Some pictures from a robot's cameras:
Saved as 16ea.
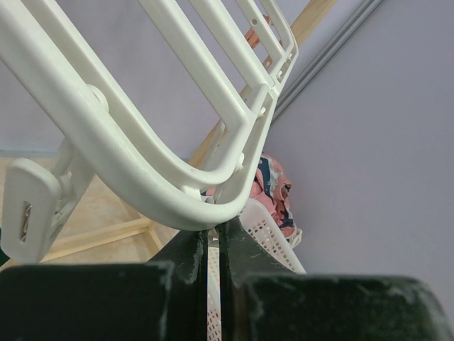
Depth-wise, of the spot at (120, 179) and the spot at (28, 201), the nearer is the spot at (120, 179).
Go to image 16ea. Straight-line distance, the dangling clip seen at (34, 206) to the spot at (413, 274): eighty-one centimetres.
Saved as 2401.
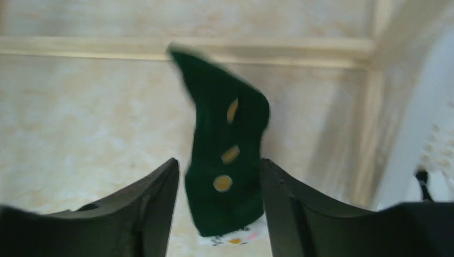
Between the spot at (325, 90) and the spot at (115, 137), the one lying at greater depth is the spot at (115, 137).
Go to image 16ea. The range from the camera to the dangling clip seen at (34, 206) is eleven centimetres.
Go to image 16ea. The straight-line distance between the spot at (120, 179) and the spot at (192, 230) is three centimetres.
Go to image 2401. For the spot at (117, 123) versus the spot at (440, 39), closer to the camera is the spot at (440, 39).
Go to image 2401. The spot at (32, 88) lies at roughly thirty-seven centimetres from the camera.
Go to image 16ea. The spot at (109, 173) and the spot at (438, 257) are eighty centimetres apart.
